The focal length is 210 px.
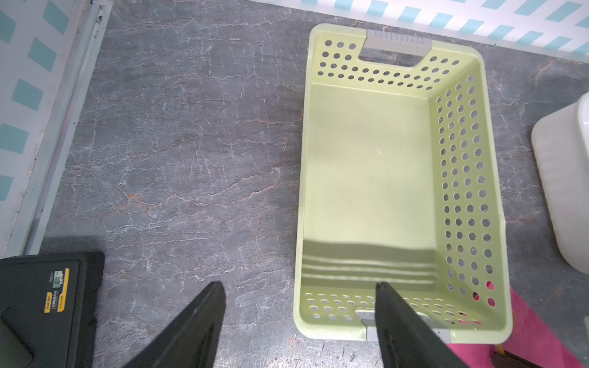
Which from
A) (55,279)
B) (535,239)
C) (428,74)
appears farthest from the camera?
(535,239)

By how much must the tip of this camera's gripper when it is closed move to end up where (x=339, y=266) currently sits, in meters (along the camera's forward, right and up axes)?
(0.171, 0.054, -0.056)

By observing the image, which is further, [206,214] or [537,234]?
[537,234]

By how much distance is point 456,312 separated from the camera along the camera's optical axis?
0.219 meters

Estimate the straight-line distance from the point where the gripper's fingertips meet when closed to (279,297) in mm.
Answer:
183

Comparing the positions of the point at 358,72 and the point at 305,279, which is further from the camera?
the point at 358,72

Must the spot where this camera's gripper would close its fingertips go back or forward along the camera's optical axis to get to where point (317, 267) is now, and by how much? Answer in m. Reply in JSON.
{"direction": "forward", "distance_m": 0.168}

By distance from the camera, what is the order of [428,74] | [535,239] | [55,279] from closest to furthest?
1. [55,279]
2. [428,74]
3. [535,239]

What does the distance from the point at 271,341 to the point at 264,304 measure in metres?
0.039

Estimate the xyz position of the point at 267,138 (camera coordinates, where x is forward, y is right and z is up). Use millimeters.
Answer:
(288, -43, 52)

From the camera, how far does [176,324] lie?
0.067m

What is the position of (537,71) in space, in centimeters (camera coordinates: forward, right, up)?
(36.3, 42.2, 17.5)

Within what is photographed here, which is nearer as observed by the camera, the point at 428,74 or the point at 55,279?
the point at 55,279

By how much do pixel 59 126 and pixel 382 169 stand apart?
1.459ft

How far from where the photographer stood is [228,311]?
0.245m

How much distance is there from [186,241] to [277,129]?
0.179 meters

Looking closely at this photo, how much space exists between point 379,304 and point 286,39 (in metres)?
0.349

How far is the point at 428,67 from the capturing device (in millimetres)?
267

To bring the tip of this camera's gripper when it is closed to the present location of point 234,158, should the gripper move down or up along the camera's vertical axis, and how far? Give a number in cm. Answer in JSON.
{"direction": "up", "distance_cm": 7.6}

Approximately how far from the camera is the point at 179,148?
274mm

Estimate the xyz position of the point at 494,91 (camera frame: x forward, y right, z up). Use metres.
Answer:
(0.345, 0.330, 0.135)

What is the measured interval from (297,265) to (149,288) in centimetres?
19.0

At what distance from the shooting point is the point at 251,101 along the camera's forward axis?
0.971 ft

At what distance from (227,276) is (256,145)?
162 millimetres

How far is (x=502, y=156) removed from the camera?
0.323 metres

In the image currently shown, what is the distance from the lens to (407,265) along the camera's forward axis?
0.898 ft

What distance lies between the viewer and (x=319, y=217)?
27.3cm
